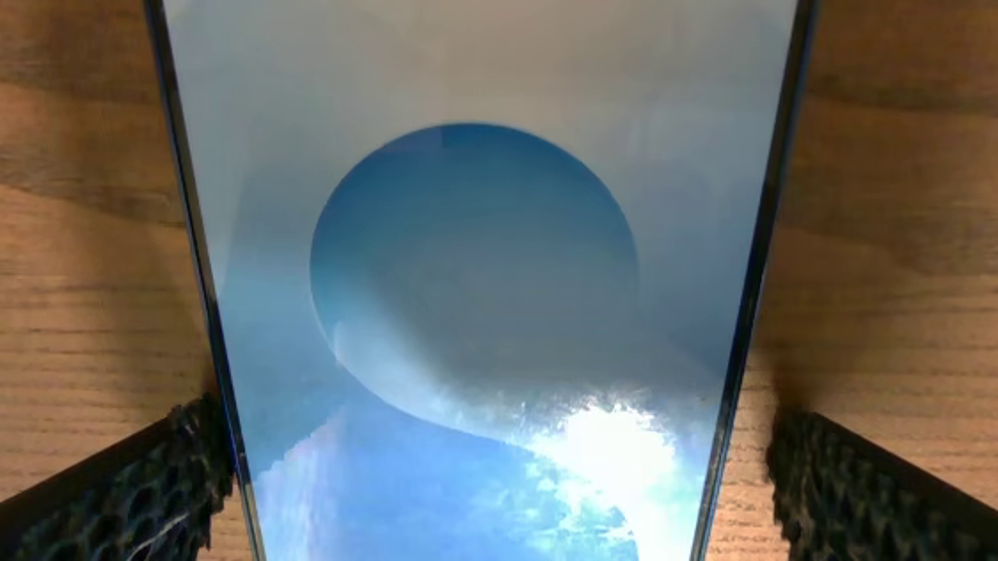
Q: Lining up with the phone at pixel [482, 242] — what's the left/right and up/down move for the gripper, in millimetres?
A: 1 to the left, 39 up
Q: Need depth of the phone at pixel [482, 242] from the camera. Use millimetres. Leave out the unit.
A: 74
